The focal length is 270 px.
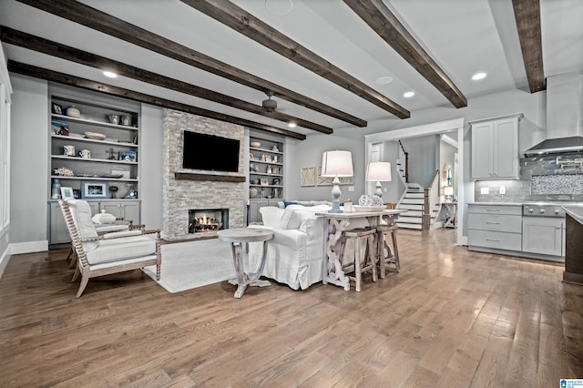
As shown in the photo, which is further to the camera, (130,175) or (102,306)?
(130,175)

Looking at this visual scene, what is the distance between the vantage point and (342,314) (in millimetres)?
2248

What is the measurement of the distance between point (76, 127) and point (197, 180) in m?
2.42

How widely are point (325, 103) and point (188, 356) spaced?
513 centimetres

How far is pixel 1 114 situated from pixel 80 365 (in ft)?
11.6

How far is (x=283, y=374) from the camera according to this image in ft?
4.90

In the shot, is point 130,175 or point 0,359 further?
point 130,175

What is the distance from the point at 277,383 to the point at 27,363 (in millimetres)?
1457

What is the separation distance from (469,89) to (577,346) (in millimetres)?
4384

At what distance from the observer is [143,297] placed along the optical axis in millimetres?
2611

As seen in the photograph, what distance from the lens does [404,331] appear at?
6.48 feet

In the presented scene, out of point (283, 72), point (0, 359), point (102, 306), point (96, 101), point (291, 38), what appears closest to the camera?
point (0, 359)

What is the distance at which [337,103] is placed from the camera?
5656 mm

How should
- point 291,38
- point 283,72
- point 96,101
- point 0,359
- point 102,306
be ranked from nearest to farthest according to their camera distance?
point 0,359, point 102,306, point 291,38, point 283,72, point 96,101

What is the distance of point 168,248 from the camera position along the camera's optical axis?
487 centimetres

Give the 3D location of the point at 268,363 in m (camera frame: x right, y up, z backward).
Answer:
(-0.14, -0.99, -1.59)

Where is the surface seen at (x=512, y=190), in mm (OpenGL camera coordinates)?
(3923, 57, -4840)

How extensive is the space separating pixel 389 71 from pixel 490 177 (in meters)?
2.67

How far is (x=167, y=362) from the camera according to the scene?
5.24ft

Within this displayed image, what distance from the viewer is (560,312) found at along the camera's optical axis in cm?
230

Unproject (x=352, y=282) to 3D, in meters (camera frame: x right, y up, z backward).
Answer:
(0.69, -1.00, -3.06)

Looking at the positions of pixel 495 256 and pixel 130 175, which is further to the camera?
pixel 130 175

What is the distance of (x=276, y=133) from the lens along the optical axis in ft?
26.5
